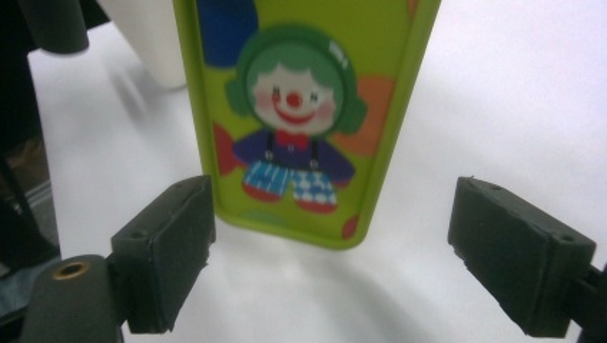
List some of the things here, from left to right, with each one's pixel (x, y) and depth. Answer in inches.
1. white cup: [149, 26]; 9.5 in
2. green clown tray: [298, 106]; 5.0 in

